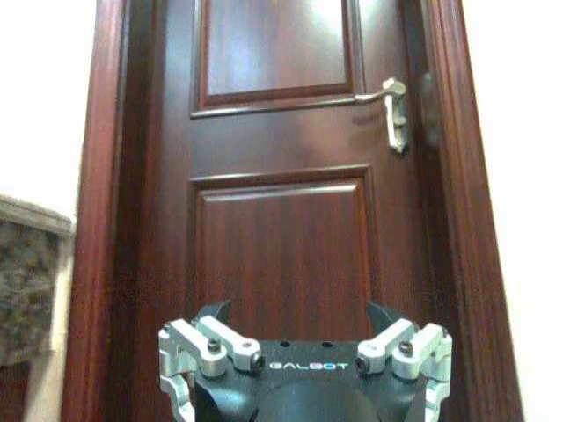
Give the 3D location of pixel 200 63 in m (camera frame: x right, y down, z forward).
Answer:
(-0.225, -0.302, 0.754)

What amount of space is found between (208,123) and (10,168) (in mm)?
428

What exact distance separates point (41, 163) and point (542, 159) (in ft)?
3.429

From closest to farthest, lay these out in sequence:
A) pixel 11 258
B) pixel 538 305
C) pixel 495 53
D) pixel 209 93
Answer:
1. pixel 11 258
2. pixel 538 305
3. pixel 495 53
4. pixel 209 93

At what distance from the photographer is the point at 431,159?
622mm

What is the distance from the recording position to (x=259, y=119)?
2.352 ft

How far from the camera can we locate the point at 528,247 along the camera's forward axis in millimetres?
534

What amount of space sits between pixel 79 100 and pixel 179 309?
0.427 m

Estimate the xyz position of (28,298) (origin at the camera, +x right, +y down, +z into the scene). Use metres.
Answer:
(-0.458, 0.112, 0.505)

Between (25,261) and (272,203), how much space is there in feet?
1.555

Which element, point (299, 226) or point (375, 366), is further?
point (299, 226)

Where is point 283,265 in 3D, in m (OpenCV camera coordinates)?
(-0.002, 0.089, 0.661)

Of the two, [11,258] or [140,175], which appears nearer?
[11,258]

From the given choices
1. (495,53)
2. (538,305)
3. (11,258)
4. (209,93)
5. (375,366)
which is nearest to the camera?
(375,366)

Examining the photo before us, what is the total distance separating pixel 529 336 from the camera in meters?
0.511

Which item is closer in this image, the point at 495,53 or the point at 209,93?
the point at 495,53

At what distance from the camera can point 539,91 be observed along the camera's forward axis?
1.900 feet

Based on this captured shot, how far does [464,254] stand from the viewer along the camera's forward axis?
0.530m

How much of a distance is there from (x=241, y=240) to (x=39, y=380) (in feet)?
1.421

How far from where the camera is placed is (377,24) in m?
0.737

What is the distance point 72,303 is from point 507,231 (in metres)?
0.852

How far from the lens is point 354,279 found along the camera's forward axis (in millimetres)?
646

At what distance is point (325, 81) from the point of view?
722mm
